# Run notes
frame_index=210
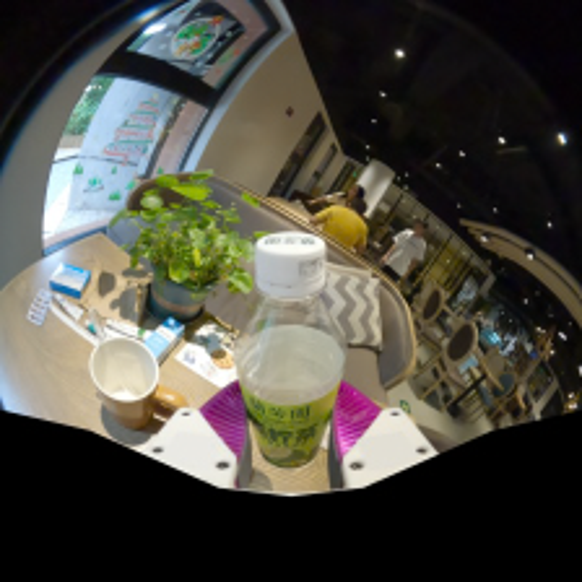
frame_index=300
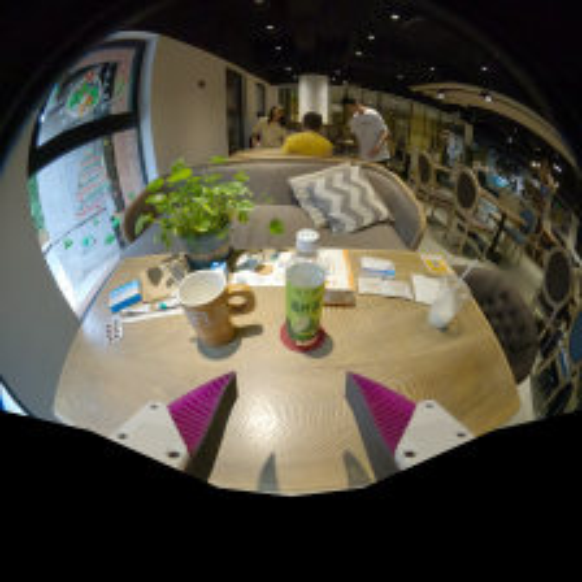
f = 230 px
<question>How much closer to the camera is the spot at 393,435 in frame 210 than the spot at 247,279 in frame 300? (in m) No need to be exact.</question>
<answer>0.50</answer>
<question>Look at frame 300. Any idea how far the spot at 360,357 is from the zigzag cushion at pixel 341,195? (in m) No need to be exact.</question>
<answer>1.04</answer>
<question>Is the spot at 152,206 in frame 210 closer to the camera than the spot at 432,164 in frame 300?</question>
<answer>yes</answer>
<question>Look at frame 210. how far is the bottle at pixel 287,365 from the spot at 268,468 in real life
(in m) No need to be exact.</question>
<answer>0.33</answer>
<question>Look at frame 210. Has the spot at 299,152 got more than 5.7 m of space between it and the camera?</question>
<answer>no</answer>
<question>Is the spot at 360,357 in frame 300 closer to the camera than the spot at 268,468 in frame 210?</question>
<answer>no</answer>
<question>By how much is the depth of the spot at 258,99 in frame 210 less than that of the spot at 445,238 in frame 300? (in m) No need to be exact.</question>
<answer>0.86</answer>
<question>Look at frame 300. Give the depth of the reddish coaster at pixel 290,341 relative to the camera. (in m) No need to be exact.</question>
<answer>0.43</answer>
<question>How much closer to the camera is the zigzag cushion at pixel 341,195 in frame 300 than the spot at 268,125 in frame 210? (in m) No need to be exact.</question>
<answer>0.75</answer>
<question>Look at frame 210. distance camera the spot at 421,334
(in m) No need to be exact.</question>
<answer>2.49</answer>
